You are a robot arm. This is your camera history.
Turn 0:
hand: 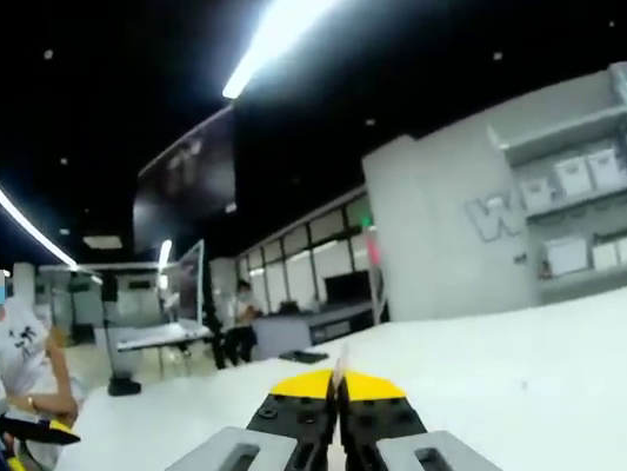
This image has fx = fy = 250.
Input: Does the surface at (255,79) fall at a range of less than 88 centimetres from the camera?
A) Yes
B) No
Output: B)
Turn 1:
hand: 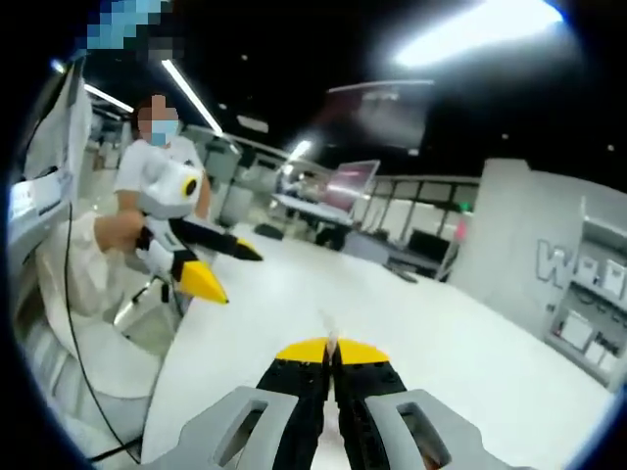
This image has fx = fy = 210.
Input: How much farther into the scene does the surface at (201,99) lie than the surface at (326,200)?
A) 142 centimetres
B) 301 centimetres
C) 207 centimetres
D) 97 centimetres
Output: C)
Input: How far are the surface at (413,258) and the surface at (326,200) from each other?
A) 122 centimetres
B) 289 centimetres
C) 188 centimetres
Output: C)
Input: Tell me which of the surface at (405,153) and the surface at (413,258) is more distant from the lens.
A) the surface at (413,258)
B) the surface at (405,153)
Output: A)
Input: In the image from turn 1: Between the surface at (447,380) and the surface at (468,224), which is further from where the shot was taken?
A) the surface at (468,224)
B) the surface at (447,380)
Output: A)
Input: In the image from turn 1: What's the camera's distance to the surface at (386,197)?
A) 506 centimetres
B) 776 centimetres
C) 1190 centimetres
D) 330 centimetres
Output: A)
